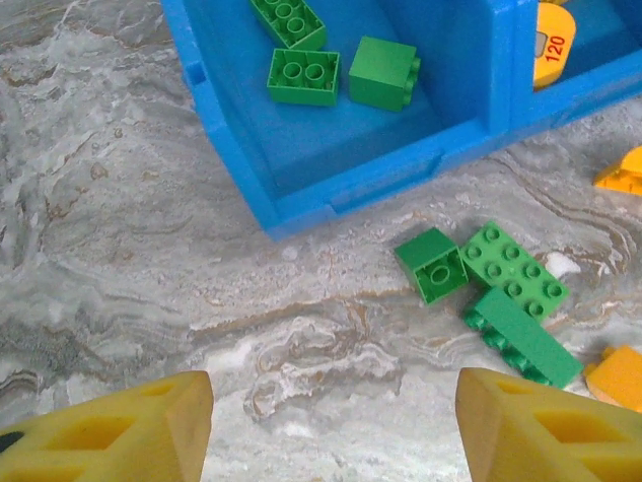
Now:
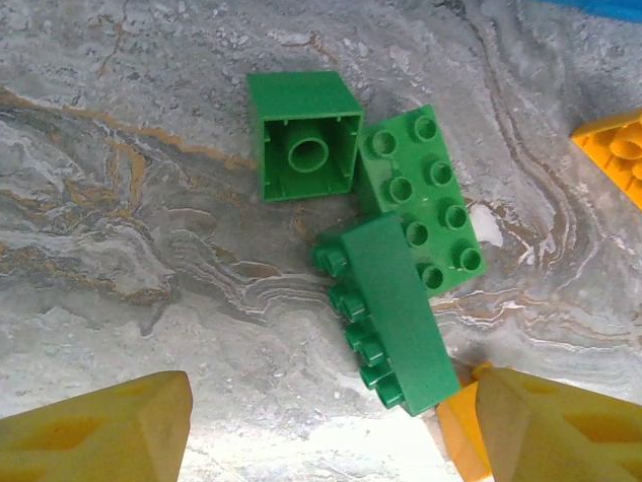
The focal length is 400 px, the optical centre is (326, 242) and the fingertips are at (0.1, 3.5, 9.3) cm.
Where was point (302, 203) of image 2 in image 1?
[447, 297]
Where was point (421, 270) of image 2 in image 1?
[527, 308]
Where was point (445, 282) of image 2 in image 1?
[546, 308]
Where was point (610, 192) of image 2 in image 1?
out of view
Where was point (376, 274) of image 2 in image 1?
[503, 320]
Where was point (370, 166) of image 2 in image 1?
[473, 265]
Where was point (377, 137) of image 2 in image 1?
[470, 250]
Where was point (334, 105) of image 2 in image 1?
[442, 249]
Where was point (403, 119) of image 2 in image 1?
[479, 235]
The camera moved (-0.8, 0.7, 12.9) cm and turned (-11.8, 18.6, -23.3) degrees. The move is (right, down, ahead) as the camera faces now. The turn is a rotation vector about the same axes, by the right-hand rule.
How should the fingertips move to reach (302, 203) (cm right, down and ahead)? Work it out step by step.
Match in image 1: (447, 297)
Lens distortion: small
With the camera's turn undone = (447, 297) rotated by (11.8, -18.6, 23.3) degrees = (302, 231)
Shift in y = 231 − 203 = 28 px
Pixels from centre = 231 − 242 = -11 px
Depth = (focal length × move down − pixels from centre × move ahead) ÷ shift = (400 × 0.7 − (-11) × 12.9) ÷ 28 = (280 − (-141.9)) ÷ 28 = 421.9 ÷ 28 = 15.1 cm
Right of the camera = (x − centre x) × depth ÷ focal length = (302 − 326) × 15.1 ÷ 400 = -0.9 cm
Down from the camera = (y − centre y) × depth ÷ focal length = (203 − 242) × 15.1 ÷ 400 = -1.5 cm
From the fingertips = (right, down, depth) − fingertips = (-0.9, -1.5, 15.1) − (0.1, 3.5, 9.3) = (-1.0, -5.0, 5.8) cm
Between the fingers? no
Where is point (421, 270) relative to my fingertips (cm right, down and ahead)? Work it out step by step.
Match in image 1: (527, 308)
Lens distortion: small
With the camera's turn undone = (527, 308) rotated by (11.8, -18.6, 23.3) degrees = (362, 266)
Shift in x = 362 − 421 = -59 px
Pixels from centre = 362 − 326 = 36 px
Depth = (focal length × move right − pixels from centre × move ahead) ÷ shift = (400 × (-0.8) − 36 × 12.9) ÷ (-59) = (-320 − 464.4) ÷ (-59) = -784.4 ÷ (-59) = 13.3 cm
Right of the camera = (x − centre x) × depth ÷ focal length = (421 − 326) × 13.3 ÷ 400 = 3.2 cm
Down from the camera = (y − centre y) × depth ÷ focal length = (270 − 242) × 13.3 ÷ 400 = 0.9 cm
From the fingertips = (right, down, depth) − fingertips = (3.2, 0.9, 13.3) − (0.1, 3.5, 9.3) = (3.1, -2.6, 4.0) cm
Between the fingers? no
